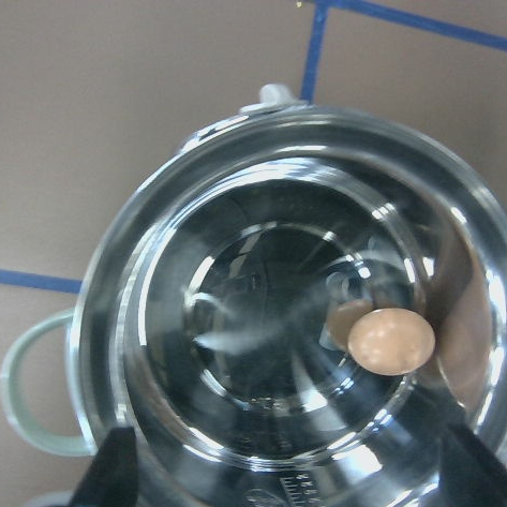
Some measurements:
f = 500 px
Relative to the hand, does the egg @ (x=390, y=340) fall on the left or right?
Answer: right
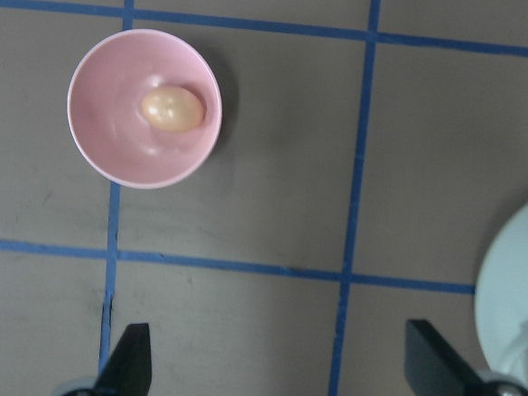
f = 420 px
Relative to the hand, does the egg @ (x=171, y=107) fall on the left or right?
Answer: left
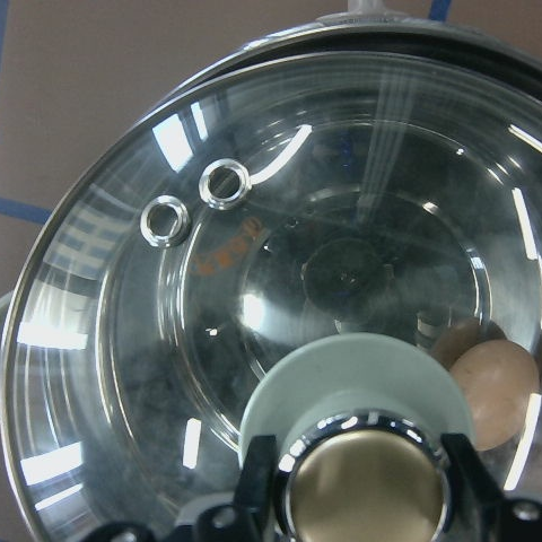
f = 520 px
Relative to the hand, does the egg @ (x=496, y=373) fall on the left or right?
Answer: right
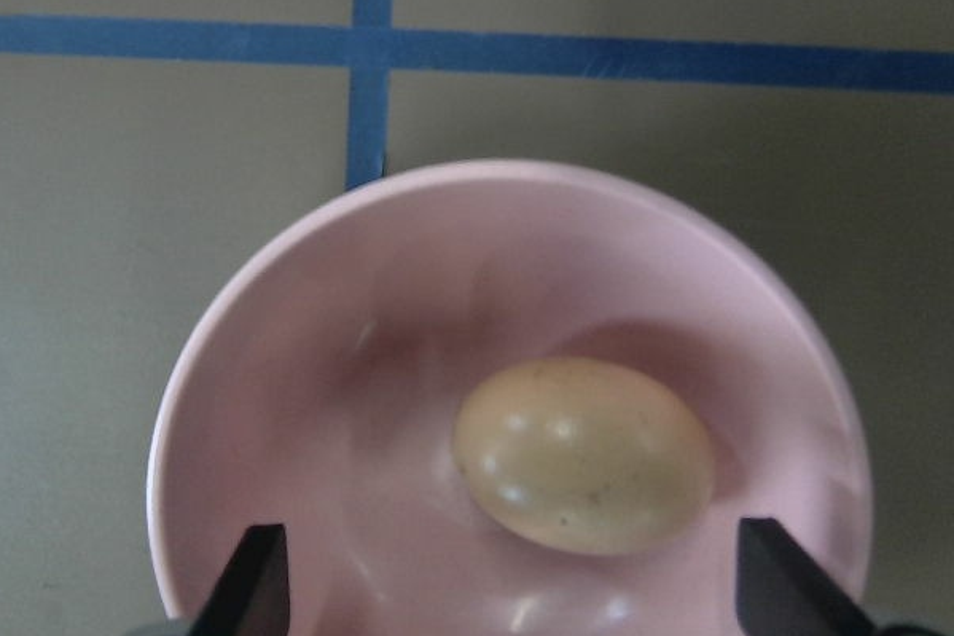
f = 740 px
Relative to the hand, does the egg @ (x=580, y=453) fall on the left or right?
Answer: right
